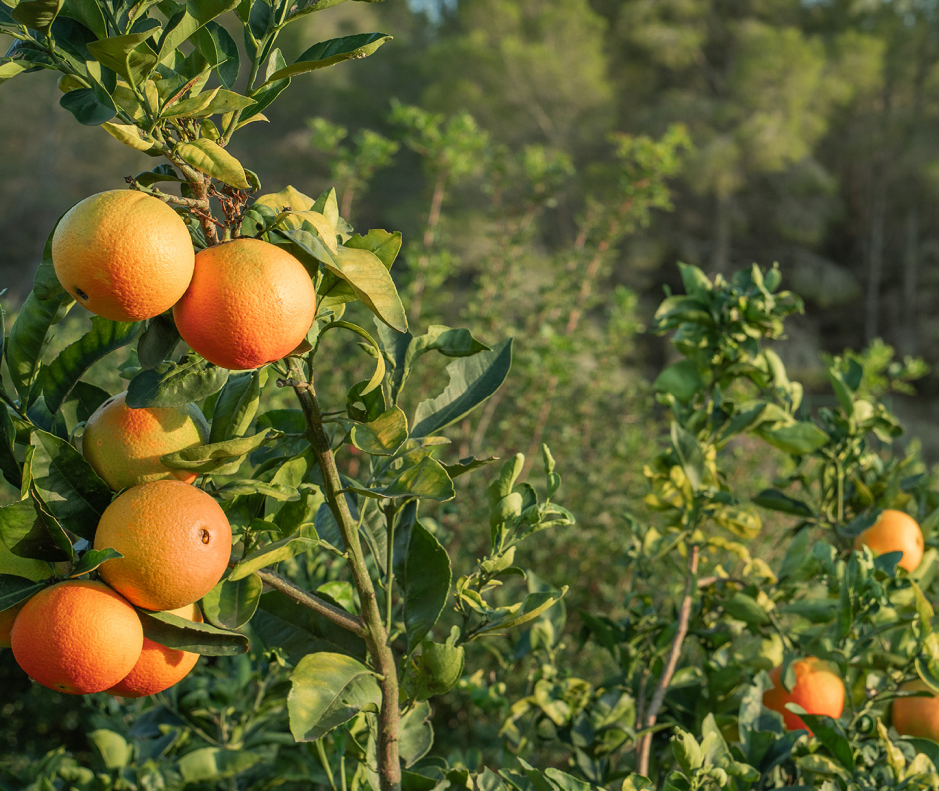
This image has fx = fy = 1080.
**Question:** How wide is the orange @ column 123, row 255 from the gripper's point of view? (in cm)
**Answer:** 7.7 centimetres

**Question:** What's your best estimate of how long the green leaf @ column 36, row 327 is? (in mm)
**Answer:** 110 millimetres

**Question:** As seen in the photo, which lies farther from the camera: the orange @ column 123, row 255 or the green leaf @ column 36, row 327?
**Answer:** the green leaf

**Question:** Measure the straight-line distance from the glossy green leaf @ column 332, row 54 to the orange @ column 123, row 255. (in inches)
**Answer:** 6.7 inches

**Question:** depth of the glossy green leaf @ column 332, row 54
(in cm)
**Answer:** 62.1 centimetres

